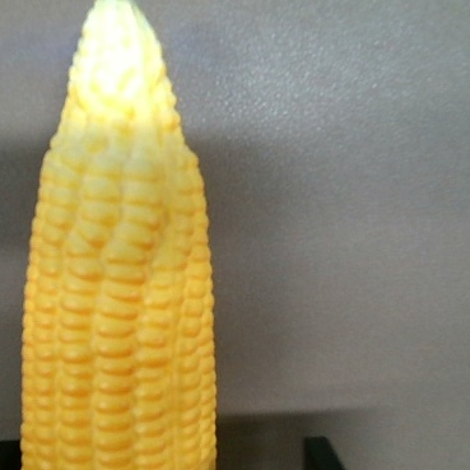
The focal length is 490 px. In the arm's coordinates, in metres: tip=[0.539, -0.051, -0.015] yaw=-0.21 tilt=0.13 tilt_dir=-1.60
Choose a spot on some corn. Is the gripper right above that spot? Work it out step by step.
Corn: pixel (116, 335)
Going straight down, the gripper lands at: (165, 446)
Offset right in the image ≈ -0.008 m
Offset up in the image ≈ 0.058 m
Image right, in the arm's axes = (cos(yaw), sin(yaw)) = (cos(-0.21), sin(-0.21)) = (0.978, -0.208)
Image up, in the arm's axes = (-sin(yaw), cos(yaw)) = (0.208, 0.978)
Move = offset right · image right + offset up · image up = -0.008 · (0.978, -0.208) + 0.058 · (0.208, 0.978) = (0.004, 0.058) m
Target = tip + move = (0.539, -0.051) + (0.004, 0.058) = (0.543, 0.007) m
Distance to move = √(0.004² + 0.058²) = 0.058 m
Lined up (within 0.02 m)? 0.058 ≥ 0.02, so no
